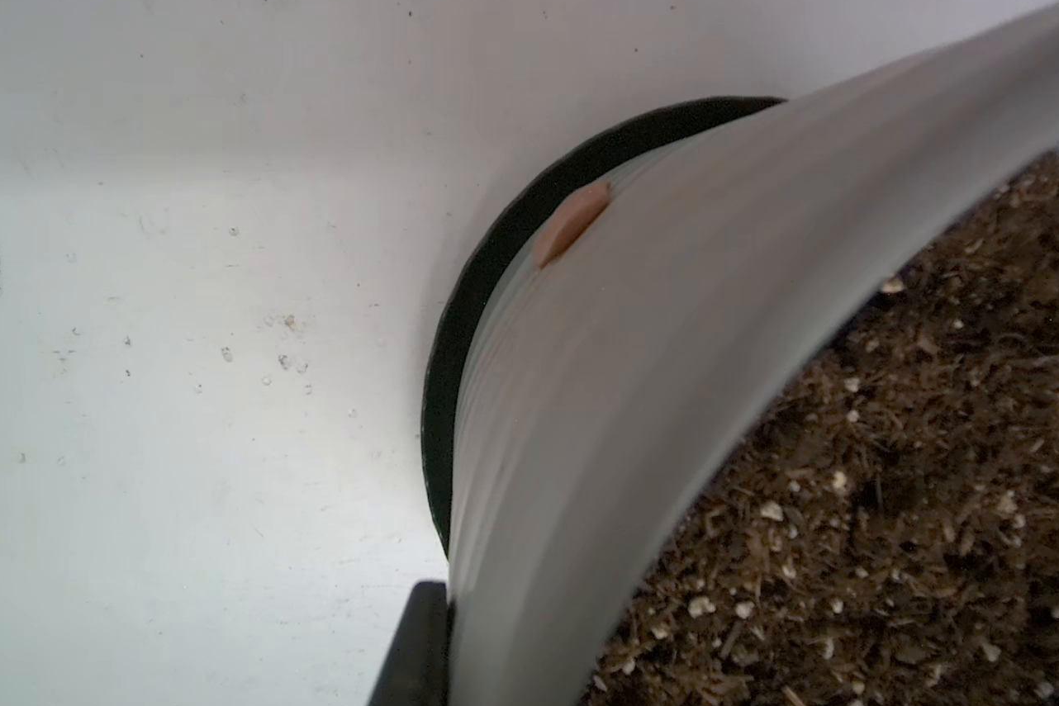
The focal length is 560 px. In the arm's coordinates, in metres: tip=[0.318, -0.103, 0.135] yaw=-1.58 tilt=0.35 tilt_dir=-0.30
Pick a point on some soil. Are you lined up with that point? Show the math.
Soil: at (924, 596)
Going straight down, the gripper lands at: (445, 385)
Error right in the image ≈ 0.119 m
Error up in the image ≈ -0.030 m
Image right, in the arm's axes = (cos(yaw), sin(yaw)) = (cos(-1.58), sin(-1.58)) = (-0.009, -1.000)
Image up, in the arm's axes = (-sin(yaw), cos(yaw)) = (1.000, -0.009)
Move = error right * image right + error up * image up = 0.119 * (-0.009, -1.000) + (-0.030) * (1.000, -0.009) = (-0.031, -0.119) m
New position = tip + move = (0.318, -0.103) + (-0.031, -0.119) = (0.287, -0.222) m
Distance to move = sqrt((-0.031)^2 + (-0.119)^2) = 0.123 m
Lined up (within 0.02 m)? 0.123 >= 0.02, so no
